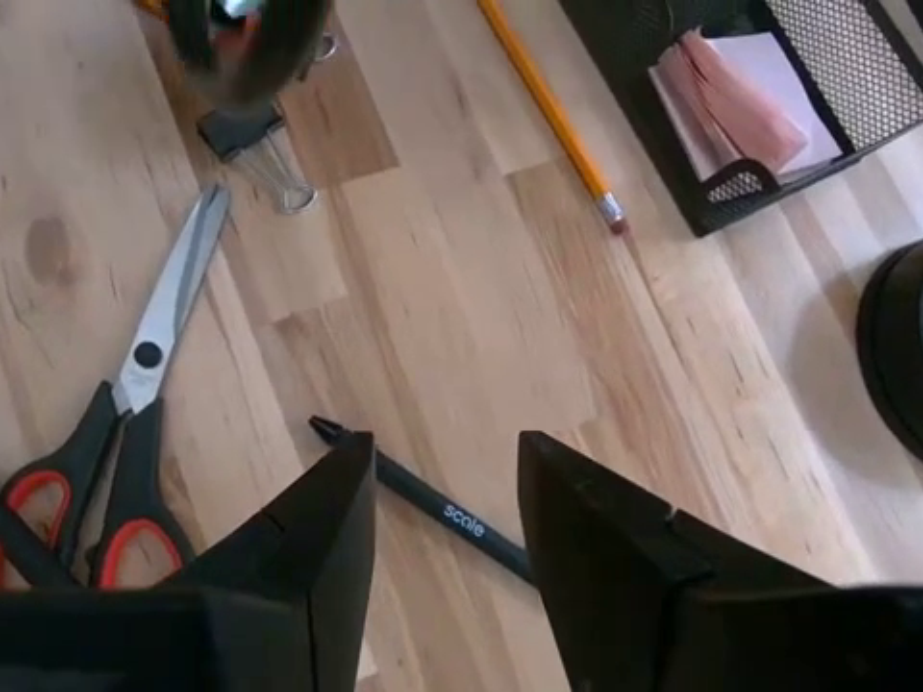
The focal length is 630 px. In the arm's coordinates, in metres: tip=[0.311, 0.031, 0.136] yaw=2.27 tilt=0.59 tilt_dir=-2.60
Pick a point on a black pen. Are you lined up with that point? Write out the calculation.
Black pen: pixel (433, 502)
Going straight down, the gripper lands at: (386, 473)
Gap right in the image ≈ 0.018 m
Gap up in the image ≈ -0.011 m
Image right, in the arm's axes = (cos(yaw), sin(yaw)) = (cos(2.27), sin(2.27)) = (-0.644, 0.765)
Image up, in the arm's axes = (-sin(yaw), cos(yaw)) = (-0.765, -0.644)
Move = gap right × image right + gap up × image up = 0.018 × (-0.644, 0.765) + (-0.011) × (-0.765, -0.644) = (-0.003, 0.021) m
New position = tip + move = (0.311, 0.031) + (-0.003, 0.021) = (0.308, 0.052) m
Length of the move = √((-0.003)² + 0.021²) = 0.021 m
Lined up (within 0.02 m)? 0.021 ≥ 0.02, so no
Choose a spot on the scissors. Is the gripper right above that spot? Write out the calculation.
Scissors: pixel (125, 404)
Going straight down, the gripper lands at: (386, 473)
Gap right in the image ≈ -0.102 m
Gap up in the image ≈ 0.026 m
Image right, in the arm's axes = (cos(yaw), sin(yaw)) = (cos(2.27), sin(2.27)) = (-0.644, 0.765)
Image up, in the arm's axes = (-sin(yaw), cos(yaw)) = (-0.765, -0.644)
Move = gap right × image right + gap up × image up = -0.102 × (-0.644, 0.765) + 0.026 × (-0.765, -0.644) = (0.046, -0.095) m
New position = tip + move = (0.311, 0.031) + (0.046, -0.095) = (0.357, -0.064) m
Length of the move = √(0.046² + (-0.095)²) = 0.106 m
Lined up (within 0.02 m)? 0.106 ≥ 0.02, so no
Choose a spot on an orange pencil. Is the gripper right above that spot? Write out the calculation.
Orange pencil: pixel (558, 118)
Going straight down, the gripper lands at: (386, 473)
Gap right in the image ≈ 0.081 m
Gap up in the image ≈ 0.167 m
Image right, in the arm's axes = (cos(yaw), sin(yaw)) = (cos(2.27), sin(2.27)) = (-0.644, 0.765)
Image up, in the arm's axes = (-sin(yaw), cos(yaw)) = (-0.765, -0.644)
Move = gap right × image right + gap up × image up = 0.081 × (-0.644, 0.765) + 0.167 × (-0.765, -0.644) = (-0.180, -0.046) m
New position = tip + move = (0.311, 0.031) + (-0.180, -0.046) = (0.131, -0.015) m
Length of the move = √((-0.180)² + (-0.046)²) = 0.186 m
Lined up (within 0.02 m)? 0.186 ≥ 0.02, so no
